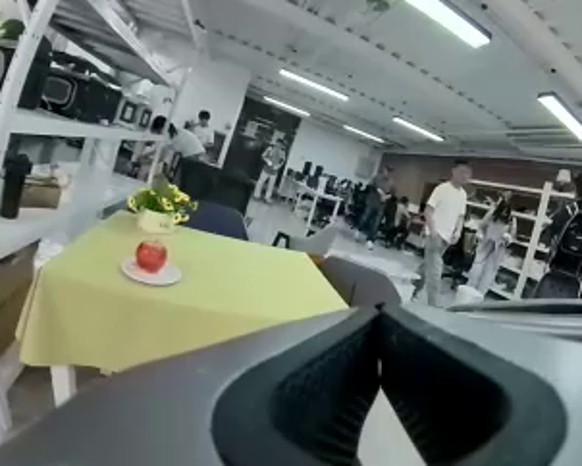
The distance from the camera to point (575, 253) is 1.4m.
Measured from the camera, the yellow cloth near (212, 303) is 0.8m away.
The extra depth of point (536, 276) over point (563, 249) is 1.8m.
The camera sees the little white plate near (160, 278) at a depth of 0.8m.
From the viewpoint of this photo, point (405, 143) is 5.4m away.
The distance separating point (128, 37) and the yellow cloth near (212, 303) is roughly 1.1m.
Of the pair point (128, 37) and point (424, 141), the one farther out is point (424, 141).
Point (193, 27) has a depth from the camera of 1.9m.
